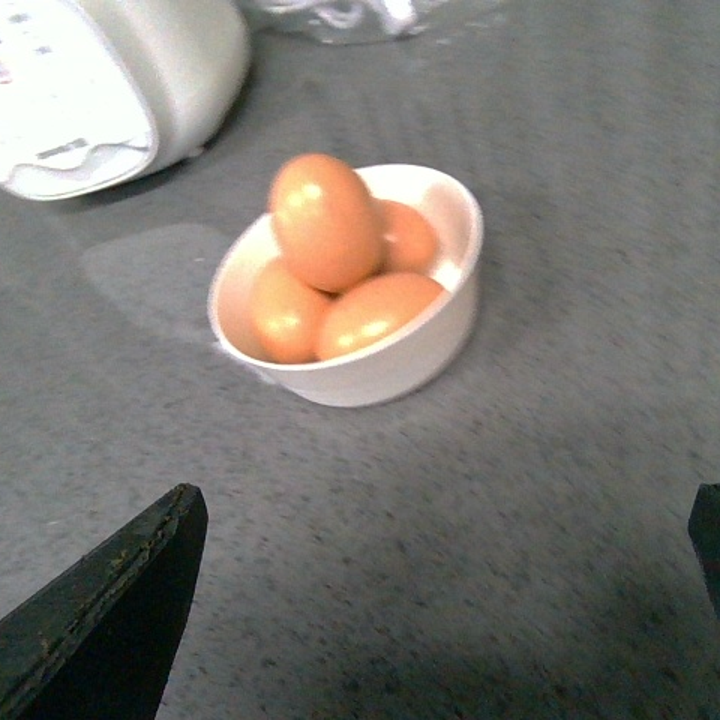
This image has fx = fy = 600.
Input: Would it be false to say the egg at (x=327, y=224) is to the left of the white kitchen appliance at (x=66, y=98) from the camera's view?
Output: yes
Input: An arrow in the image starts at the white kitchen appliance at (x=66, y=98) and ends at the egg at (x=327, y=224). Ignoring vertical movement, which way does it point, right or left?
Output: right
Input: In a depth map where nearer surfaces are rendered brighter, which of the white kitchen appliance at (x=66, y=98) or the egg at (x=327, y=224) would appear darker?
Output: the white kitchen appliance
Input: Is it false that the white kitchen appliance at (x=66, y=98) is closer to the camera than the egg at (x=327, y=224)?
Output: yes
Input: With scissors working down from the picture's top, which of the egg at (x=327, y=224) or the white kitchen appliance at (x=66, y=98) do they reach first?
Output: the white kitchen appliance
